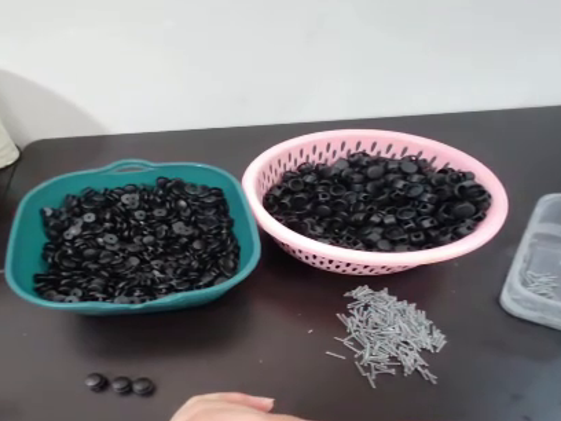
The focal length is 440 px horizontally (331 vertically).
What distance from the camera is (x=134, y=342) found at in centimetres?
36.4

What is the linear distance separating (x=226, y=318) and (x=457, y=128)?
52.8 cm

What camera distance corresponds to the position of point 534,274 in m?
0.47

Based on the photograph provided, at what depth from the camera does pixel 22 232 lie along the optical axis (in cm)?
36.4

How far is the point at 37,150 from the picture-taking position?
605 millimetres

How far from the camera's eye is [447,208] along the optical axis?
17.02 inches

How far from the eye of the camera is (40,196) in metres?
0.41

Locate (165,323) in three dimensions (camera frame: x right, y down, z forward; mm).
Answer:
(-110, 143, 387)

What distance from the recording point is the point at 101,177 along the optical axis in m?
0.44

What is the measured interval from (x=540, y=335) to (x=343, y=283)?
177mm

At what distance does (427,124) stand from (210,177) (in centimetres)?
40.5

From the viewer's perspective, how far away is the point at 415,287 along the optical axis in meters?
0.44

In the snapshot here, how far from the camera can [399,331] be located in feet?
1.27

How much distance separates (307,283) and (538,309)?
201mm

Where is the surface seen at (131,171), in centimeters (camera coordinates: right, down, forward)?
(-15.4, -5.2, 44.7)

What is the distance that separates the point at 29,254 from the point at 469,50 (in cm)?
70.3

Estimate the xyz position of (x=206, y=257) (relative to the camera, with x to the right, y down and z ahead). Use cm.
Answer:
(-7.2, 6.0, 41.0)
